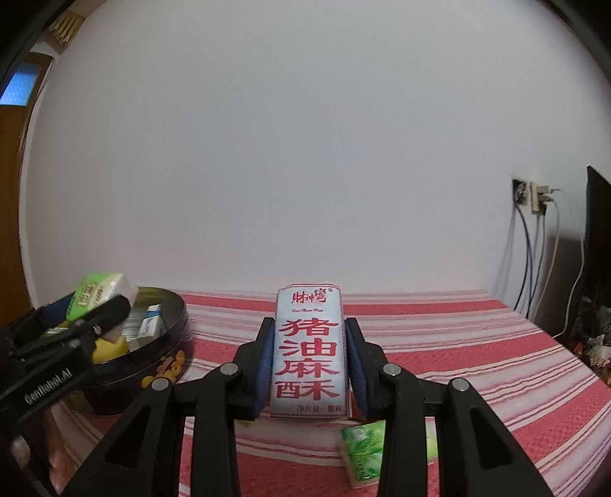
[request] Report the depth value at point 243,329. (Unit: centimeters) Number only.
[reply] 36.6
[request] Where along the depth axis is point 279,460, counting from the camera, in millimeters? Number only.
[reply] 153
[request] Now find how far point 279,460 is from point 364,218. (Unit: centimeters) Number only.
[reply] 43.6
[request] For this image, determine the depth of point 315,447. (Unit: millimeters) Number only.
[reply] 168
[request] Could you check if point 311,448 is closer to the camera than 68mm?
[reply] no
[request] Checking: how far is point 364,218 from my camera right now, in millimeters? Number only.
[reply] 471
